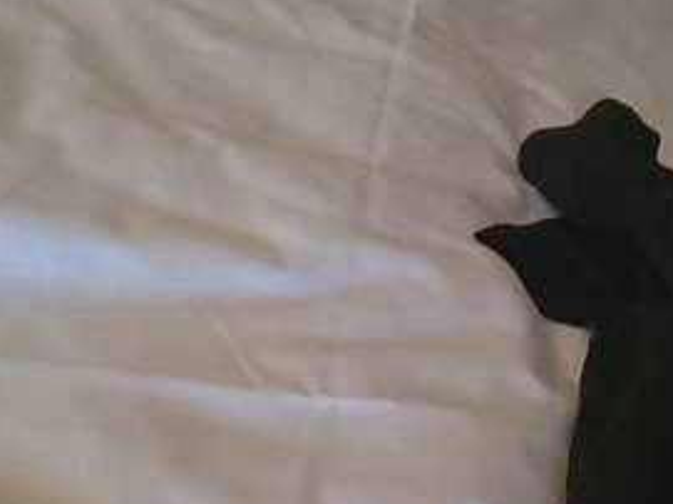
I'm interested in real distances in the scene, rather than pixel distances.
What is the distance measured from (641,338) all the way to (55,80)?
0.33m

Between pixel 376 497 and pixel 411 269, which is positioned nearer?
pixel 376 497

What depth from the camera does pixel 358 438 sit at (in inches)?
13.77

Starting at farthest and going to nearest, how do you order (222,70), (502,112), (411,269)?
(502,112) > (222,70) > (411,269)

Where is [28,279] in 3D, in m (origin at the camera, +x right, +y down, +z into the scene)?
(-0.116, 0.012, 0.393)

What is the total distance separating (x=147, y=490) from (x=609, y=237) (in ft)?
1.00

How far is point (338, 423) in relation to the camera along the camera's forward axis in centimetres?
35.4

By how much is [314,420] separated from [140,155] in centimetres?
19.2

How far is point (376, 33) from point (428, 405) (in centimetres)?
42.9

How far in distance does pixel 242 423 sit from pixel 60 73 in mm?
281

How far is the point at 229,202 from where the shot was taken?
46.9 cm

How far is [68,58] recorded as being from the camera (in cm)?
57.5

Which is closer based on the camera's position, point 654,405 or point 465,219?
point 654,405

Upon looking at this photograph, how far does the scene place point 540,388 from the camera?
0.40 metres

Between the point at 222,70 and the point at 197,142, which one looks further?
the point at 222,70

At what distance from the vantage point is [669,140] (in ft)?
2.49

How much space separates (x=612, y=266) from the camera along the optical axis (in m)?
0.50

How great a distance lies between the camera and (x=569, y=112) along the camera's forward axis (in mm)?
738

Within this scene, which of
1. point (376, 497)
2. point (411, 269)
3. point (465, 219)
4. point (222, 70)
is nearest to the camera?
point (376, 497)

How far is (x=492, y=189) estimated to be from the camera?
57.6 centimetres

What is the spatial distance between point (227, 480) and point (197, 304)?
0.320 feet

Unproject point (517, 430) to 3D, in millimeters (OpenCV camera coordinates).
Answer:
(71, 69, 373)

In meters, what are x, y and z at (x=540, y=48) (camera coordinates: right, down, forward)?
(0.178, -0.176, 0.867)
